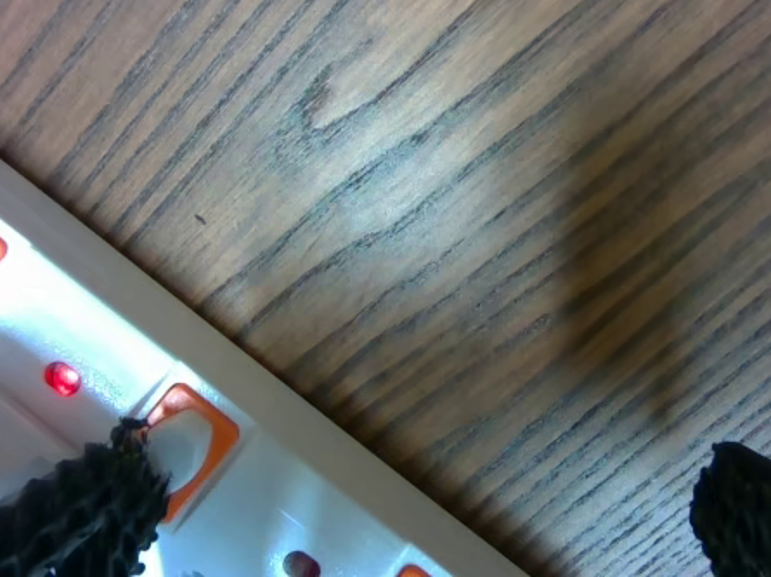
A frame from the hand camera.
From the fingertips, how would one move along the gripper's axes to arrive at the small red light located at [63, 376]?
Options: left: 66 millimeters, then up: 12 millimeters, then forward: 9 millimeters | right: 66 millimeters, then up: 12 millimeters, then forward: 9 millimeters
left: 66 millimeters, then up: 12 millimeters, then forward: 9 millimeters
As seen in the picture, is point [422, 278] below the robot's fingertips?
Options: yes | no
no
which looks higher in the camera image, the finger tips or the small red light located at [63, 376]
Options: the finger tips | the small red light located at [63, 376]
the small red light located at [63, 376]
